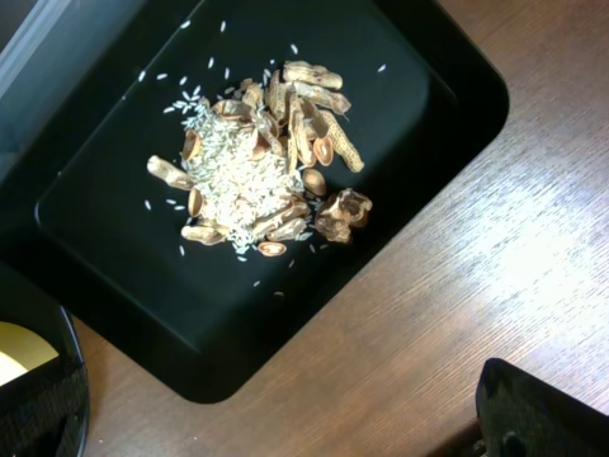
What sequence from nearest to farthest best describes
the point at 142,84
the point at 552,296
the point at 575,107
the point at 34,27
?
the point at 34,27 → the point at 142,84 → the point at 575,107 → the point at 552,296

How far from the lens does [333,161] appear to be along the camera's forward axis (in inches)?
10.72

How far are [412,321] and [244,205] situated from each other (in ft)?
0.50

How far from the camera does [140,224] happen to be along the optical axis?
10.69 inches

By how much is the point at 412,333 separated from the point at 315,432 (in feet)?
0.36

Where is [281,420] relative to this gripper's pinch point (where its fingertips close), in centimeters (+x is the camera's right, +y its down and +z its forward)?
(-1.3, 11.6, 22.6)

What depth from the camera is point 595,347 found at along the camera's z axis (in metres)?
0.33

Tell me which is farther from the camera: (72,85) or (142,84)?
(142,84)

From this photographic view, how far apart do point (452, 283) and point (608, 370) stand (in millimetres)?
151

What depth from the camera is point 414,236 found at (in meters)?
0.29

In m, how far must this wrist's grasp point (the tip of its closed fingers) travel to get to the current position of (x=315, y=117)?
0.19

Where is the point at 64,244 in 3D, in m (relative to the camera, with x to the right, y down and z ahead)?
(-0.164, 0.011, 0.270)

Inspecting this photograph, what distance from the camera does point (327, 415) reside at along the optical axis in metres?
0.32

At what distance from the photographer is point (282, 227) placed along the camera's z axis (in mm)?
276

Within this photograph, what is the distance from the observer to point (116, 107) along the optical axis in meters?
0.25

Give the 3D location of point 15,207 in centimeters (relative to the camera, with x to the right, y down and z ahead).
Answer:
(-18.1, -1.3, 24.5)

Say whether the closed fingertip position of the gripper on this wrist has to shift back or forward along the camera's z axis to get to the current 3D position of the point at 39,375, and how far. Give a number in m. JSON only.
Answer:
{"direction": "back", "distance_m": 0.018}

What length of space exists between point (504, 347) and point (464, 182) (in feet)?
0.44

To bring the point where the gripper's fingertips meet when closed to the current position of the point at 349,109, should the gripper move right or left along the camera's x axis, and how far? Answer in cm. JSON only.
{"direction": "right", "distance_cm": 3.5}

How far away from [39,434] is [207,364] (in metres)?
0.23

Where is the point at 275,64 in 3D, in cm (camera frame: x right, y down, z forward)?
(-1.8, -10.2, 25.5)

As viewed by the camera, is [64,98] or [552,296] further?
[552,296]

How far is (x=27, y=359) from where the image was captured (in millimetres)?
243

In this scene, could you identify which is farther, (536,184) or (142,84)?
(536,184)

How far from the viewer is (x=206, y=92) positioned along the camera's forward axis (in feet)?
0.83

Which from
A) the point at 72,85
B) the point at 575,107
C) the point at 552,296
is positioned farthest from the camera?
the point at 552,296

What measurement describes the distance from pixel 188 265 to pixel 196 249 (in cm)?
1.3
